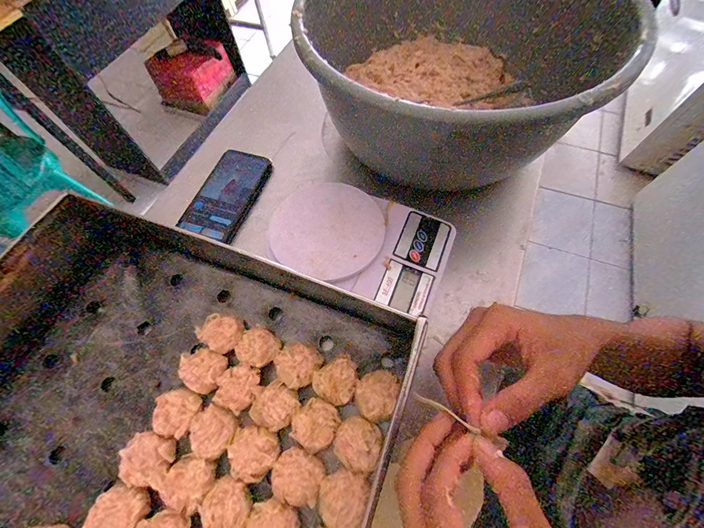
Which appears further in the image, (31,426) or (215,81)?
(215,81)

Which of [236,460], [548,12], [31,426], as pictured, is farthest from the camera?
[548,12]

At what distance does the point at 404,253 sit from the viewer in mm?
373

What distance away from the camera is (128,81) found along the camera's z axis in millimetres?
1546

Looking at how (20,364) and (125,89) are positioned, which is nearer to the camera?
(20,364)

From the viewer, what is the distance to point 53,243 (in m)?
0.334

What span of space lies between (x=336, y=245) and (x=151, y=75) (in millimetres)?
1807

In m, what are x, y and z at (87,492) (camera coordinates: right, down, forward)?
(-0.251, 0.218, 0.299)

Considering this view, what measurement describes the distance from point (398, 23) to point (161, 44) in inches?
60.93

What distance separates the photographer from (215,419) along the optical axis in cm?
28.9

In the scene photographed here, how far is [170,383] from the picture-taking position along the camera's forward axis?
1.100 feet

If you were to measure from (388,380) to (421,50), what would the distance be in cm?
47.2

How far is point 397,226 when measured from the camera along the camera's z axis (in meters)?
0.384

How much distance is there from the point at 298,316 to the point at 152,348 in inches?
6.55

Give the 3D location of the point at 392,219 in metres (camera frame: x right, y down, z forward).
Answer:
(0.050, -0.055, 0.387)

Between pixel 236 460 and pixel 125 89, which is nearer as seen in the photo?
pixel 236 460

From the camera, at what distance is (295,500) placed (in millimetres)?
259

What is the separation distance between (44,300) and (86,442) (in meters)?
0.154

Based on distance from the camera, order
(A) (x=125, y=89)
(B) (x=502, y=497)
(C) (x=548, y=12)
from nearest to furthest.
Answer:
1. (B) (x=502, y=497)
2. (C) (x=548, y=12)
3. (A) (x=125, y=89)

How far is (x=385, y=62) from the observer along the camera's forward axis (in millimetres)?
468

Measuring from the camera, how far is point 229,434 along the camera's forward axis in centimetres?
28.5

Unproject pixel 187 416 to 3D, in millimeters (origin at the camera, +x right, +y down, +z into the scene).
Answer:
(-154, 143, 295)

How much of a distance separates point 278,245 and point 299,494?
0.791 ft
